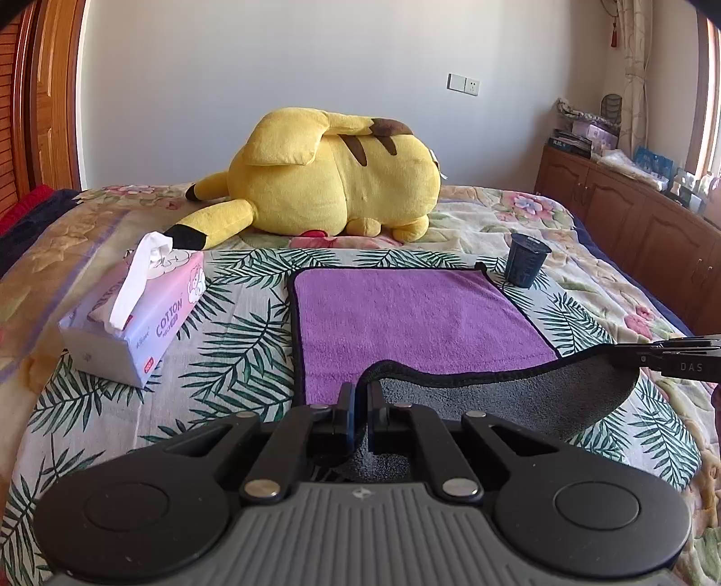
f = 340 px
From where this photo was taken, how far away is the purple towel located at x=405, y=310 in centimeters?
Answer: 36.1cm
Which sits in front relative to the camera, the big yellow plush toy located at x=333, y=176 or the tissue box located at x=134, y=315?
Answer: the tissue box
Q: distance between the surface at x=552, y=109 and the tissue box located at x=134, y=315 in centimeters?
Answer: 202.7cm
nearer the camera? the surface at x=600, y=192 or the bed located at x=532, y=211
Answer: the bed located at x=532, y=211
